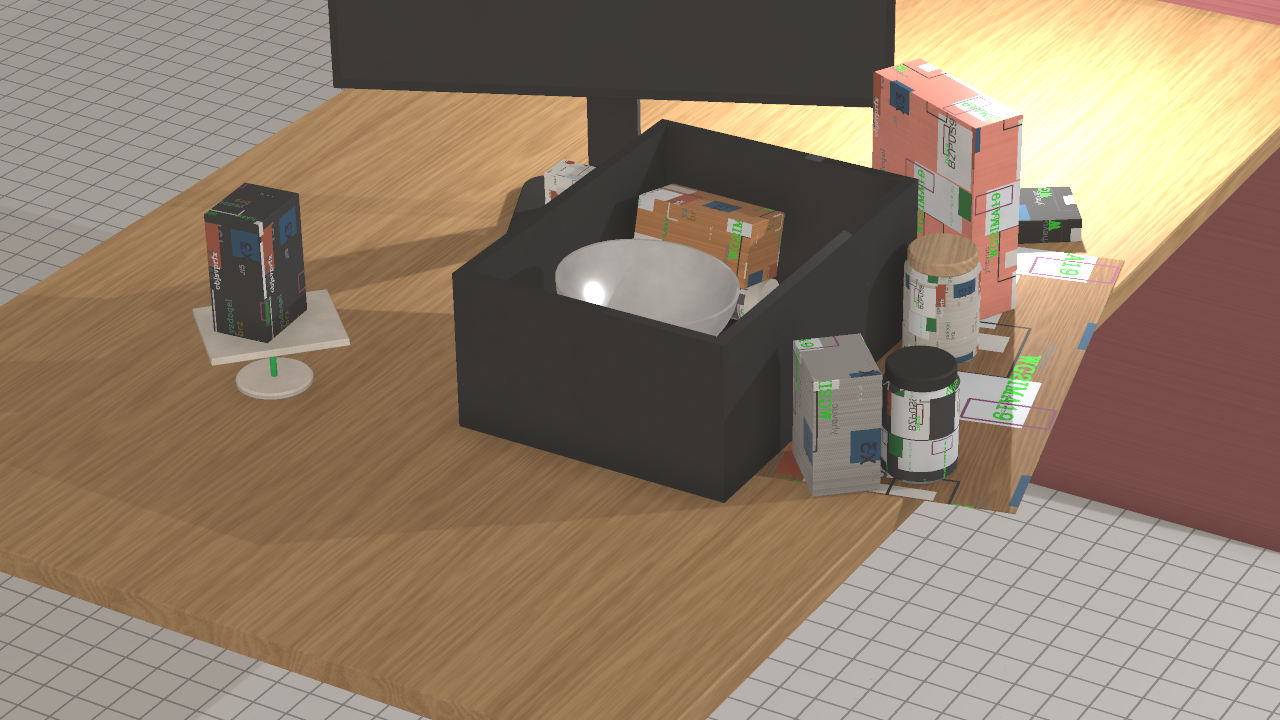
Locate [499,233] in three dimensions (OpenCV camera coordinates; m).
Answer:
(-0.154, -0.138, 3.784)

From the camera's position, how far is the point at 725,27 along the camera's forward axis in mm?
3673

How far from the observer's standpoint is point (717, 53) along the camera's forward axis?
368.9 centimetres

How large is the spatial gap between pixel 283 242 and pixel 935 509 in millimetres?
1507

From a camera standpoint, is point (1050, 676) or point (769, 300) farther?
point (1050, 676)

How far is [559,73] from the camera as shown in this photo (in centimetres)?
372.3

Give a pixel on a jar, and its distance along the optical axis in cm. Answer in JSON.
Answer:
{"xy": [942, 295], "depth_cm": 345.5}

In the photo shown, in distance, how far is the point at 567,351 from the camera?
3299 millimetres

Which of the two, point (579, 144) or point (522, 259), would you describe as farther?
point (579, 144)

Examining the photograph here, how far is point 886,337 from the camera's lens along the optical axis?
352.0 centimetres

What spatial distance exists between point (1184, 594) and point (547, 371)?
56.80 inches

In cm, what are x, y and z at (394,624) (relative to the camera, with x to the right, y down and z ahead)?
(-22.0, 23.7, 310.8)

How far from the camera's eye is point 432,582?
10.393 feet

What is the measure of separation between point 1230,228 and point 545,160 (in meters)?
0.975

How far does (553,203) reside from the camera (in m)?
3.460

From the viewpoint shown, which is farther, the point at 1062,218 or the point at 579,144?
the point at 579,144

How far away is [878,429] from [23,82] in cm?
304.2

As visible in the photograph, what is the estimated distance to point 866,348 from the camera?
3280 millimetres
